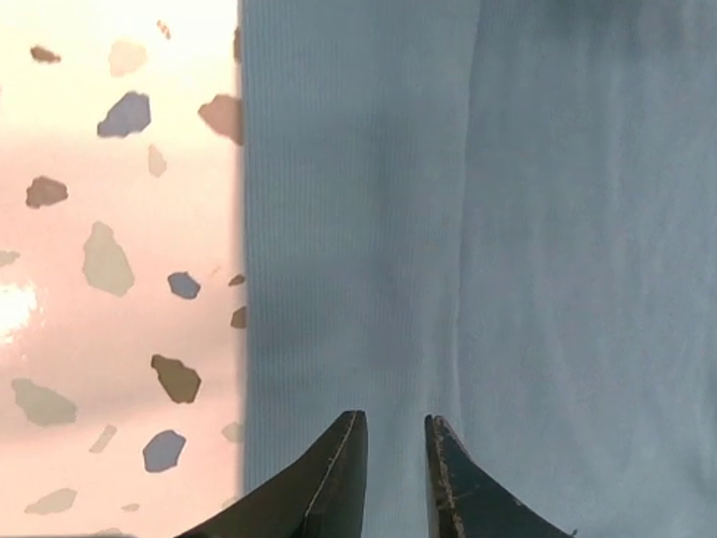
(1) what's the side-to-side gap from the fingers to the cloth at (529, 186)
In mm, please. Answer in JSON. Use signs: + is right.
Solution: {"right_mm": 48}
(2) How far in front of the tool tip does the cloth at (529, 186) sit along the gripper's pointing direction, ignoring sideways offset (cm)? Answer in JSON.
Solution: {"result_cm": 10.4}
